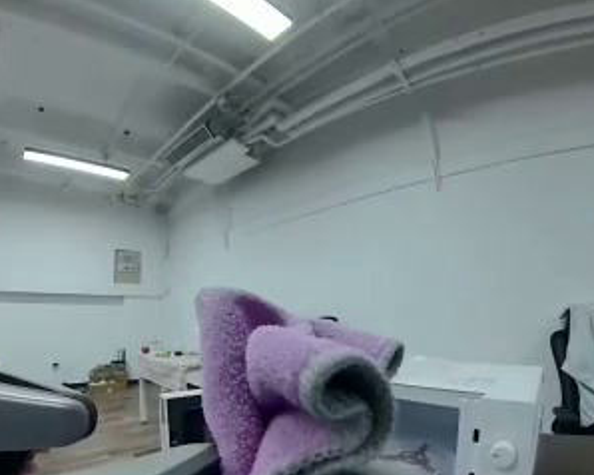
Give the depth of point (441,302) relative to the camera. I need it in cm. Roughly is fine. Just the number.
210

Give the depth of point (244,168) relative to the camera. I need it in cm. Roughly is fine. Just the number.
358

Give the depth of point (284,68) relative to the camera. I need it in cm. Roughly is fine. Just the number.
288

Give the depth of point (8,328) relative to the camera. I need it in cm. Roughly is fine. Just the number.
305

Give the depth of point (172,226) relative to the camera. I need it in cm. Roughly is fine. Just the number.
515

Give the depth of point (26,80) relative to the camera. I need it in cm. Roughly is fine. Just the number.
234

